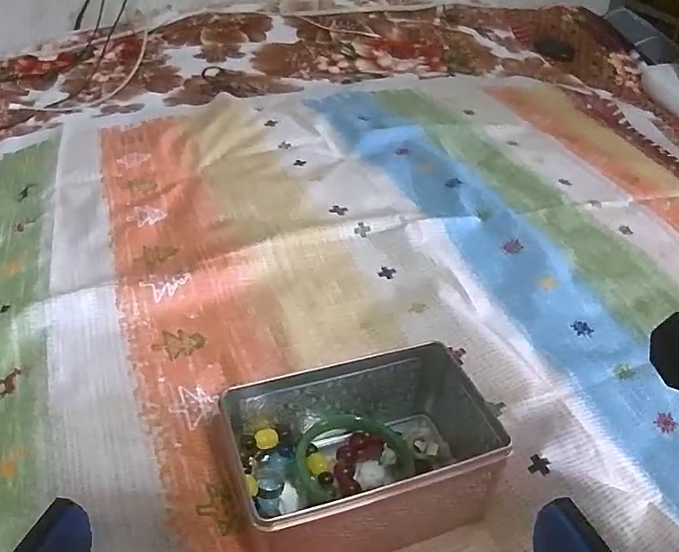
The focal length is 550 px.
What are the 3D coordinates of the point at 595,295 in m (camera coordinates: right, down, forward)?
(0.248, 0.013, 0.492)

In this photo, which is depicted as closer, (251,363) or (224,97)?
(251,363)

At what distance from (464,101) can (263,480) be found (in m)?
0.756

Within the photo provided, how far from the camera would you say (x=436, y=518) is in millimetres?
278

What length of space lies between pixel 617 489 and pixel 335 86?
0.769m

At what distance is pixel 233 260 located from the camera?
0.480 m

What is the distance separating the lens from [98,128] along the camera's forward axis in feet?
2.403

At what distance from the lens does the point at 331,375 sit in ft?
1.055

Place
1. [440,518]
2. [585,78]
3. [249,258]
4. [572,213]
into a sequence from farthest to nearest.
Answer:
[585,78] → [572,213] → [249,258] → [440,518]

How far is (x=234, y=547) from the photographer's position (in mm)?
279

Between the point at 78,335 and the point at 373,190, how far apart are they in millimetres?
350

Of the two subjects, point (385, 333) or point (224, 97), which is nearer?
point (385, 333)

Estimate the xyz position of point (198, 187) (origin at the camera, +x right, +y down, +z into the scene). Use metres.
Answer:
(-0.158, -0.103, 0.604)

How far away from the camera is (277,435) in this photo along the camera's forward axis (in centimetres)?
32.8

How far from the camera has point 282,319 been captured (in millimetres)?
443

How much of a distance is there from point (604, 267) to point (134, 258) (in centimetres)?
47.2

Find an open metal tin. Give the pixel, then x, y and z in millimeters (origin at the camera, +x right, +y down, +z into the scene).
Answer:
[378,529], at (22, 130, 262)

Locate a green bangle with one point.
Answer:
(396, 432)

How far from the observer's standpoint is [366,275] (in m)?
0.493
